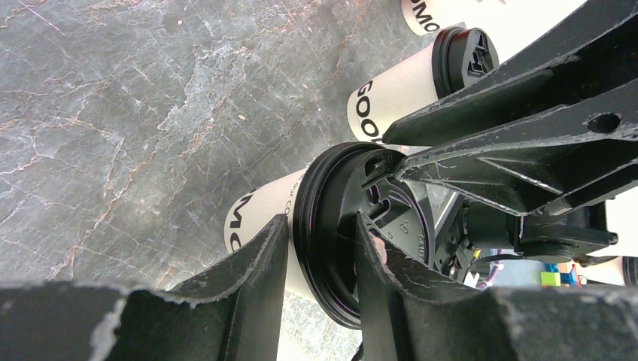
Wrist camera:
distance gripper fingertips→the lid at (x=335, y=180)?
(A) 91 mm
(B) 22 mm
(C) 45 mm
B
